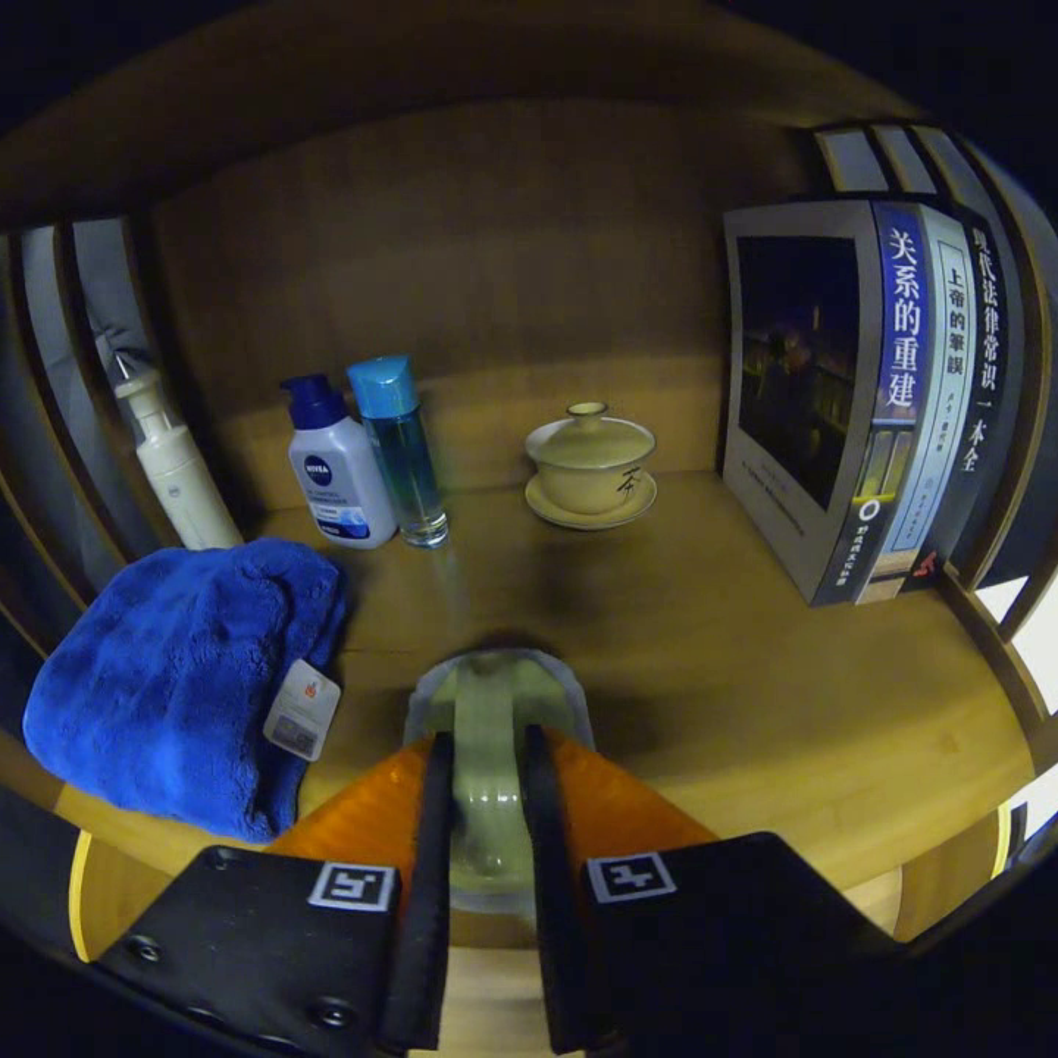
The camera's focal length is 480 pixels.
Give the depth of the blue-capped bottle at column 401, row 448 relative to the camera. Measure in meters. roughly 0.277 meters
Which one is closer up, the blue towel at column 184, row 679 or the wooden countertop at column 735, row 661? the blue towel
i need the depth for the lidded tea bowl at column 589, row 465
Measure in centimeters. roughly 27.0 centimeters
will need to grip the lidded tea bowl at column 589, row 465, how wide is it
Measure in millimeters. roughly 70 millimeters
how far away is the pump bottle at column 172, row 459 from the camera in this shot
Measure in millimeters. roughly 277 millimeters
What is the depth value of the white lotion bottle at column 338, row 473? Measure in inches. roughly 11.5 inches
